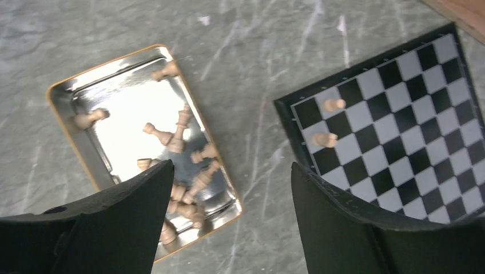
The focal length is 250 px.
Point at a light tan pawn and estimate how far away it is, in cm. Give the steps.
Position in the image: (202, 179)
Opposite edges: (182, 201), (218, 163)
Span in the image = √((218 − 182)² + (201 − 163)²) = 52 px
Real span ≈ 5.9 cm
Distance = focal length × real span / span in the image = 250 × 5.9 / 52 = 28.4 cm
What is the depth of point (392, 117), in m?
0.324
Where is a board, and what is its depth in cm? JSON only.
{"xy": [405, 160], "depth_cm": 33.1}
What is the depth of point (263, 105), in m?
0.305
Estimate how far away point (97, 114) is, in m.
0.252
